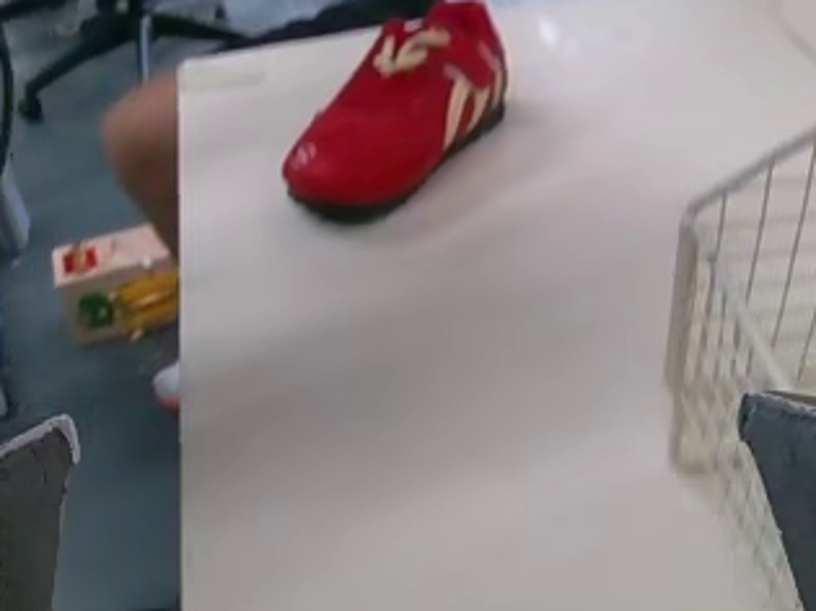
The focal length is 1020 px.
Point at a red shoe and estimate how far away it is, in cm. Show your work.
Position in the image: (426, 91)
Edge pixels: (360, 68), (442, 164)
Apparent size = sqrt((442 - 360)^2 + (164 - 68)^2) = 126 px
Real size: about 7.0 cm
Depth = focal length * real size / apparent size = 1020 * 7.0 / 126 = 56.7 cm
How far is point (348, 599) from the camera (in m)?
0.351
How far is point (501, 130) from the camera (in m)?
0.578
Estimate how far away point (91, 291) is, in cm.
159.0
